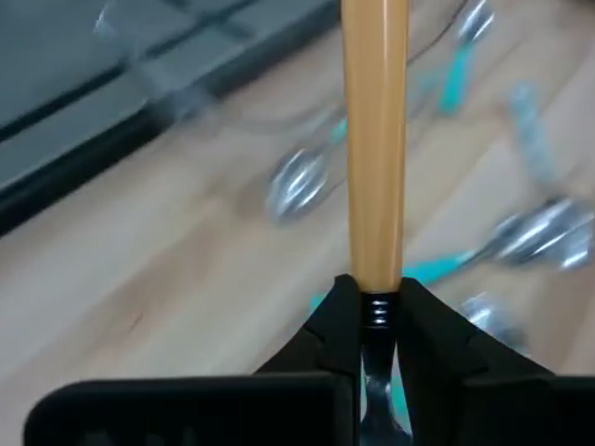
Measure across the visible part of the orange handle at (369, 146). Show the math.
Real size ≈ 1.3 cm
Edge pixels: (348, 146), (404, 146)
Size in pixels = 404 − 348 = 56 px
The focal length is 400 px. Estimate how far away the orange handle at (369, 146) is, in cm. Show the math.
Distance = focal length × real size / size in pixels = 400 × 1.3 / 56 = 9.3 cm
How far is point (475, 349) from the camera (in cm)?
6.7
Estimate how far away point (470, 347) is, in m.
0.068
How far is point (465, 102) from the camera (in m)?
0.399
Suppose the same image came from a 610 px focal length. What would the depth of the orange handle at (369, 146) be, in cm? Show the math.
Distance = focal length × real size / size in pixels = 610 × 1.3 / 56 = 14.2 cm
